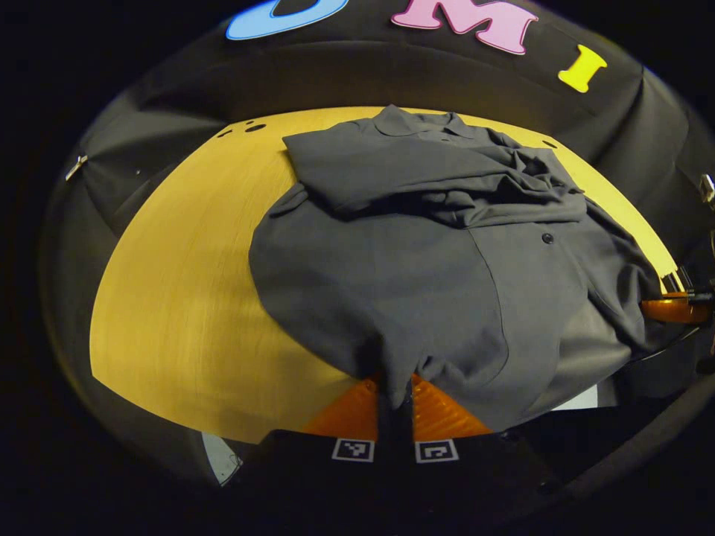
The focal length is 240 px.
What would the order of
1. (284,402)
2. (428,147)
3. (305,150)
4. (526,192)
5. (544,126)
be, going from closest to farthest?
(284,402)
(526,192)
(428,147)
(305,150)
(544,126)

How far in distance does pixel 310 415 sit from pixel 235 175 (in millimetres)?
358

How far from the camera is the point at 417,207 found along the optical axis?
226 millimetres

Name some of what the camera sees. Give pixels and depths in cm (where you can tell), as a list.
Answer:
- dark grey button-front garment (398, 268): 18.9 cm
- collar (398, 119): 39.7 cm
- yellow wooden table (167, 313)

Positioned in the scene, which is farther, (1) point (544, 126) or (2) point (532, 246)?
(1) point (544, 126)

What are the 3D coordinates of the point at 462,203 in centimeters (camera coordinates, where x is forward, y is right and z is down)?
(20.3, 9.8, -7.1)

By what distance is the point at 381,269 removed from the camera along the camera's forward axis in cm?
19.0

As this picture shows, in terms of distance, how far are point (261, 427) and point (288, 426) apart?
0.021m

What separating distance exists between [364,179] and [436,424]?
0.234 m

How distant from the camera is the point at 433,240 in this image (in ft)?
0.676

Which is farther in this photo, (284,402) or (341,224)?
(341,224)

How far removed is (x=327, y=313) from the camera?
166mm

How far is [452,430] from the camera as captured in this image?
0.234 feet

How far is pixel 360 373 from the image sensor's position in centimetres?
14.1

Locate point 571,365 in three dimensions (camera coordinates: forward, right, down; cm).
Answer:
(11.8, 16.9, 9.2)

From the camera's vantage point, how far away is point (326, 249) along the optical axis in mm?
206

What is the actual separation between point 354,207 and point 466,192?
0.364ft

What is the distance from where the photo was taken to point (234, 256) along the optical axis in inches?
8.13
